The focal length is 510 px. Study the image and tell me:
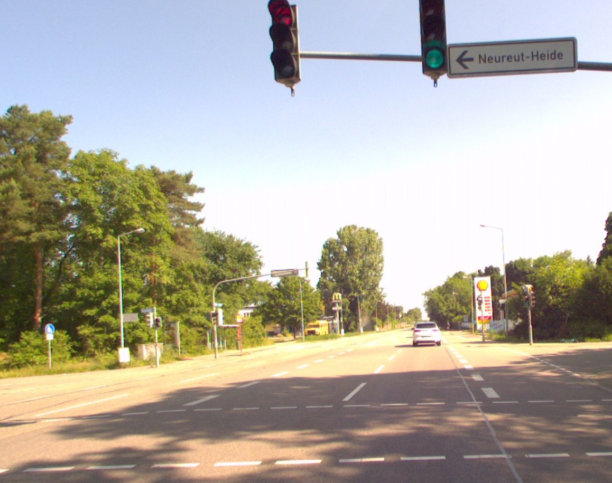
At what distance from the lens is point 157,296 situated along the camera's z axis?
45821mm

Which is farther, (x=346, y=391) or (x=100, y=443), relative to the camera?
(x=346, y=391)

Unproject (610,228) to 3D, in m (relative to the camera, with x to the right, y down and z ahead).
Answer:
(23.10, -1.28, 35.52)

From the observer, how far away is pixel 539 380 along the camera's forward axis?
38.1 ft

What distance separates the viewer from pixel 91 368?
34.0 m

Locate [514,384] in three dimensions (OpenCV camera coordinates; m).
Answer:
(5.04, 3.35, 11.35)

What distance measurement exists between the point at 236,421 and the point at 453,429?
149 inches

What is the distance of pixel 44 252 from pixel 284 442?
4104cm

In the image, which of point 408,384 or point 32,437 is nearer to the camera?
point 32,437

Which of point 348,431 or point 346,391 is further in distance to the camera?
point 346,391

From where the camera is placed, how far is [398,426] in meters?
7.29

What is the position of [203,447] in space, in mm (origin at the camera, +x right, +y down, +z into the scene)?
(-1298, 2685, 6944)

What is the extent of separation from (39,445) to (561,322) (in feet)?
104

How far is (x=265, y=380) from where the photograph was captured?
15.6m

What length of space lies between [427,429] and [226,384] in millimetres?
9556

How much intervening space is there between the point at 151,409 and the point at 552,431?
26.6ft

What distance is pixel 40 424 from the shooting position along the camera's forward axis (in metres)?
10.7

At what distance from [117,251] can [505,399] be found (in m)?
36.6

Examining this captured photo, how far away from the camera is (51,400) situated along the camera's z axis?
15488 mm

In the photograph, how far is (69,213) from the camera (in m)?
48.3

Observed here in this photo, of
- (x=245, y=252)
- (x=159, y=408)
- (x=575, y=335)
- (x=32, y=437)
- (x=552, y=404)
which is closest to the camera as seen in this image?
(x=552, y=404)

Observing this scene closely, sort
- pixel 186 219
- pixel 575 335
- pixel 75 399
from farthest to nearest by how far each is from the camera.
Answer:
pixel 186 219 > pixel 575 335 > pixel 75 399

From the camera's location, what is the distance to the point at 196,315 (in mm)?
46174
